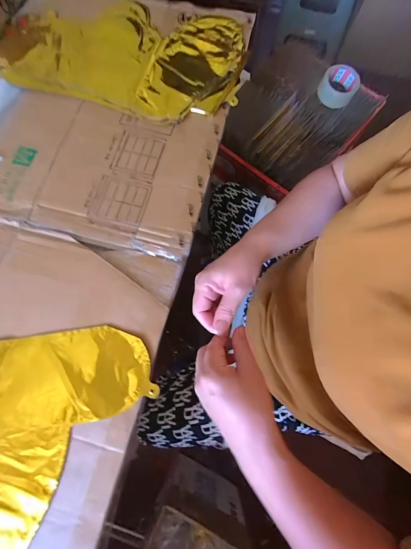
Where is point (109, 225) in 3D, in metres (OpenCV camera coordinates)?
(-0.142, -0.073, 0.373)

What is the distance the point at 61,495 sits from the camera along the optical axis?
0.286m

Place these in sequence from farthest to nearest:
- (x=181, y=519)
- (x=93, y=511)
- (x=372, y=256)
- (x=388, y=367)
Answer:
1. (x=181, y=519)
2. (x=93, y=511)
3. (x=372, y=256)
4. (x=388, y=367)

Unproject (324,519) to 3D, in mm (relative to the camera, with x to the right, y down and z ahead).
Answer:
(106, 219, 224)

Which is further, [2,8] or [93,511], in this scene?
[2,8]

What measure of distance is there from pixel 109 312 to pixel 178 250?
0.128m

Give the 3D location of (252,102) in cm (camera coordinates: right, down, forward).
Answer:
(14.4, -52.8, 77.2)

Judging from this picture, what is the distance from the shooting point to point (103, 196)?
38.3cm

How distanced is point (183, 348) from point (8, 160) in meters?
0.882

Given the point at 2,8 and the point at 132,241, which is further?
the point at 2,8

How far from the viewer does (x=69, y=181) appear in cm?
39.4

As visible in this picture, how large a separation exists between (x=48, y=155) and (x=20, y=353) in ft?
1.004

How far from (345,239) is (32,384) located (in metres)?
0.405

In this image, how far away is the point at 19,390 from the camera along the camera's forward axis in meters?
0.313

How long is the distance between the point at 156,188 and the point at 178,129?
116 mm

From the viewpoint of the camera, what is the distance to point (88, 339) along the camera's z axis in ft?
1.079

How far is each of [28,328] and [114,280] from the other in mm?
125

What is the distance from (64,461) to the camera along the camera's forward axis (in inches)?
11.56

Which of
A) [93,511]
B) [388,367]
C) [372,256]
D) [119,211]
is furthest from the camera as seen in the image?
[119,211]

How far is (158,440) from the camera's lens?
0.508 m

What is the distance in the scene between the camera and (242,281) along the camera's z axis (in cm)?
29.1

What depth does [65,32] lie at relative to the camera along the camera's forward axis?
490mm

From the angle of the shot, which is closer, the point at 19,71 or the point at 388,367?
the point at 388,367
